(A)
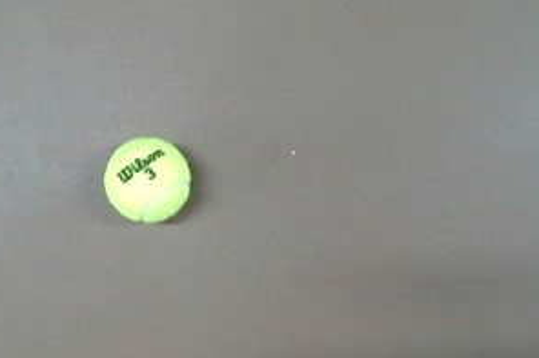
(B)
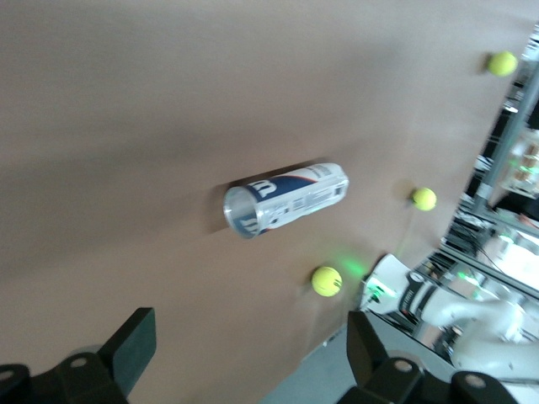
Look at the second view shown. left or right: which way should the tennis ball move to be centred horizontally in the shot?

left

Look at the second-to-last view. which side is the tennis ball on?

left

